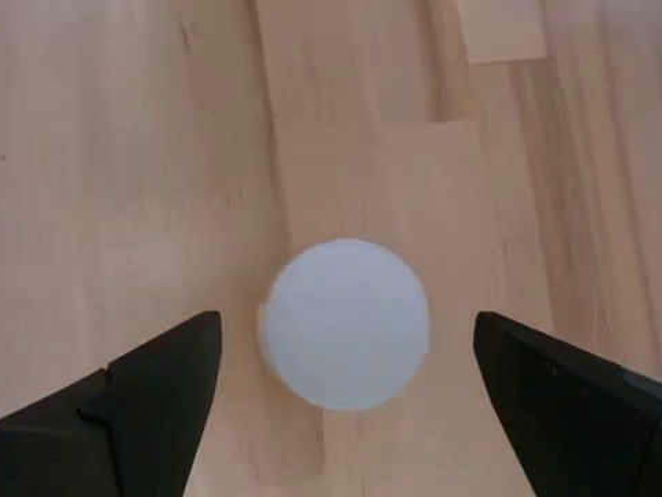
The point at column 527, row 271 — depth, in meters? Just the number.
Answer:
0.202
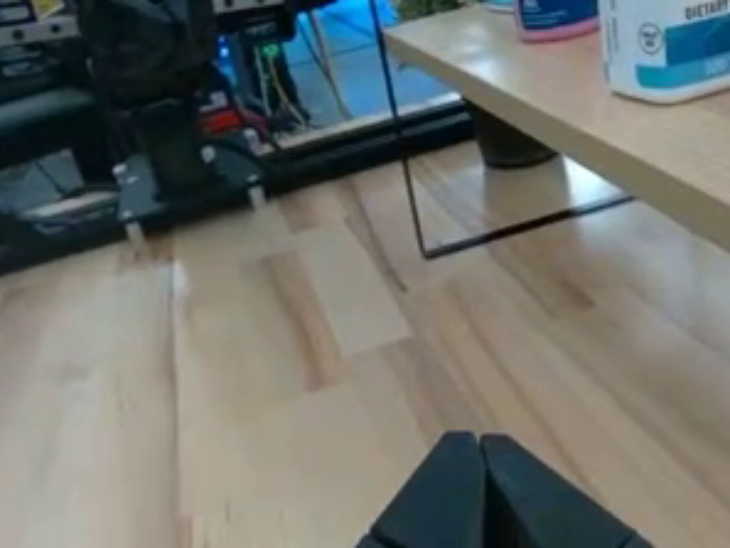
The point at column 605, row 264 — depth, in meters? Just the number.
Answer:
0.466
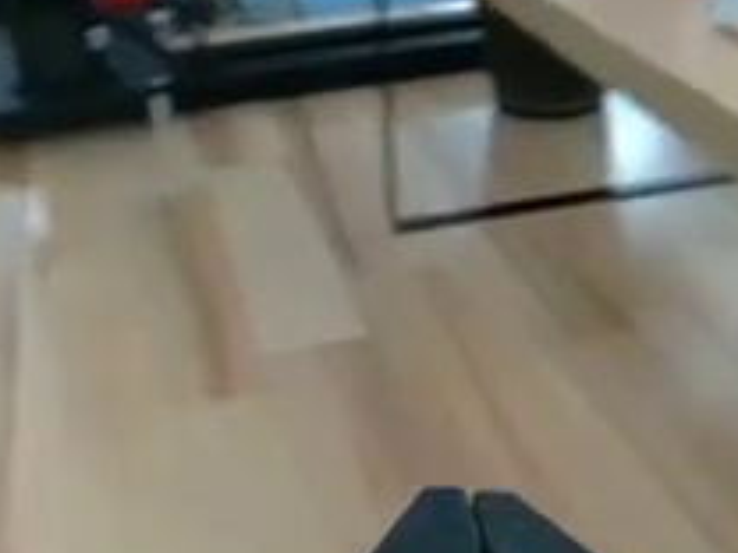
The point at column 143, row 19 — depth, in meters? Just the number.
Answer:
0.711
